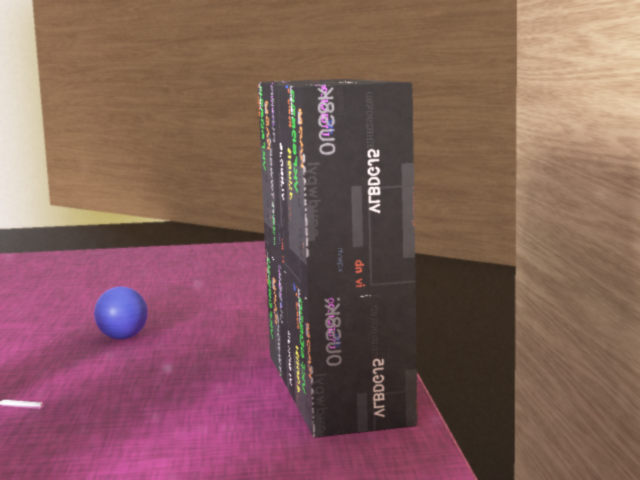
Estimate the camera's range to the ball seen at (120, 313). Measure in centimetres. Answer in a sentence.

In camera coordinates, the ball seen at (120, 313) has a depth of 69.9 cm.

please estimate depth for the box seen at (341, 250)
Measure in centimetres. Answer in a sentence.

The estimated depth of the box seen at (341, 250) from the camera is 50.3 cm.

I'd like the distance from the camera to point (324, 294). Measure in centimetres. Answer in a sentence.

Relative to the camera, point (324, 294) sits at a depth of 50.5 cm.

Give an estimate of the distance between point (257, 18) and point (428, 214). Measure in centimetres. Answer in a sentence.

Measured point to point, point (257, 18) and point (428, 214) are 125.4 cm apart.

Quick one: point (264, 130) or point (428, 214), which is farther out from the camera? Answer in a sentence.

Comparing point (264, 130) and point (428, 214), the more distant object is point (428, 214).

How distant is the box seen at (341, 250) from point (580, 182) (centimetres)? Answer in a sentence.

From point (580, 182) to the box seen at (341, 250) it is 46.6 cm.

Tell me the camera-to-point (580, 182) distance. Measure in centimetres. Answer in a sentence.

Measured from the camera, point (580, 182) is 90.0 cm away.

